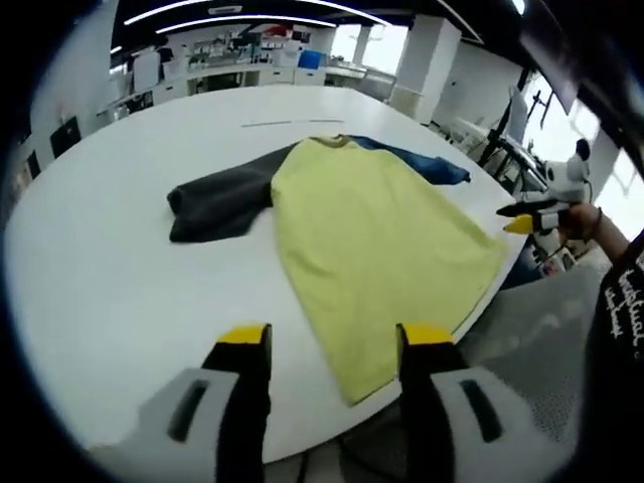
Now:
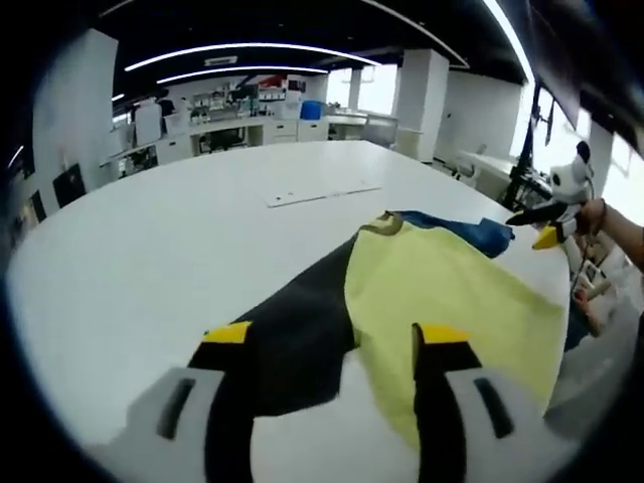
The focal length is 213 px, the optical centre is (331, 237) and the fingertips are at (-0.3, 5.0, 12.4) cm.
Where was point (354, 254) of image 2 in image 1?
[294, 150]
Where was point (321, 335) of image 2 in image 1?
[245, 190]
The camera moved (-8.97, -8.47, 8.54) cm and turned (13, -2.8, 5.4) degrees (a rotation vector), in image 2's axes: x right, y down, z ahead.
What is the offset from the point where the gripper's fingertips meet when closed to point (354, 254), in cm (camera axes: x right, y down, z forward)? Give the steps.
Same point in image 1: (294, 150)
Lens distortion: small
With the camera's turn undone = (294, 150) rotated by (-13, 2.8, -5.4) degrees = (301, 206)
Shift in x = 301 - 354 = -53 px
Pixels from centre = 301 - 331 = -30 px
Depth = (focal length * move right - pixels from centre * move ahead) / shift = (213 * (-8.97) - (-30) * 8.54) / (-53) = (-1910.61 - (-256.2)) / (-53) = -1654.41 / (-53) = 31.2 cm
Right of the camera = (x - centre x) * depth / focal length = (354 - 331) * 31.2 / 213 = 3.4 cm
Down from the camera = (y - centre y) * depth / focal length = (254 - 237) * 31.2 / 213 = 2.5 cm
From the fingertips = (right, down, depth) - fingertips = (3.4, 2.5, 31.2) - (-0.3, 5.0, 12.4) = (3.7, -2.5, 18.8) cm
Between the fingers? no
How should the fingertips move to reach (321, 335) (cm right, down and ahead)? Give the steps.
Same point in image 1: (245, 190)
Lens distortion: too large to triangulate
Estimated depth ~ 19.0 cm
Right of the camera ~ -1.0 cm
Down from the camera ~ 9.4 cm
From the fingertips = (right, down, depth) - fingertips = (-1.0, 9.4, 19.0) - (-0.3, 5.0, 12.4) = (-0.7, 4.4, 6.6) cm
Between the fingers? no
